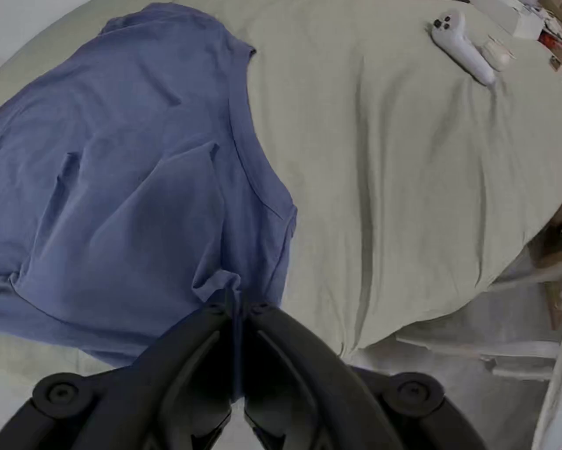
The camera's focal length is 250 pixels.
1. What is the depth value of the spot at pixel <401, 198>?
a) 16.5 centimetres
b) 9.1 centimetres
a)
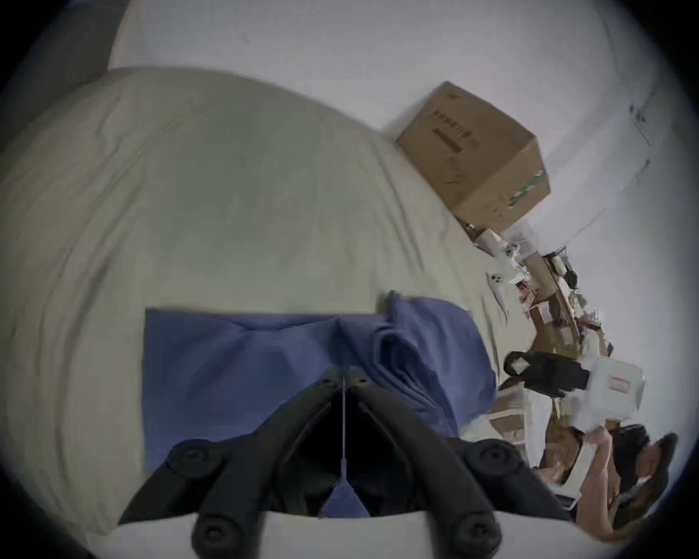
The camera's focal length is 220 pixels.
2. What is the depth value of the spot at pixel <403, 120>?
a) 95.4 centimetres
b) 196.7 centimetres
a)
